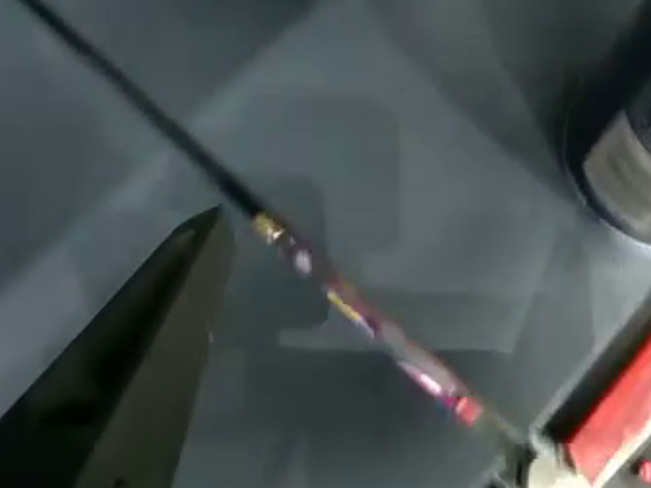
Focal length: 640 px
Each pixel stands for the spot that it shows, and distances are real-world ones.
What's the as-the-crow-flies distance from the spot at pixel x=216, y=231 to the spot at pixel x=384, y=403? 76 millimetres
Depth-wise, how much farther is the spot at pixel x=558, y=95 than the spot at pixel x=551, y=425? 25 millimetres
As seen in the photo, which lies farther from the camera: the spot at pixel x=216, y=231 or the spot at pixel x=582, y=163? The spot at pixel x=582, y=163
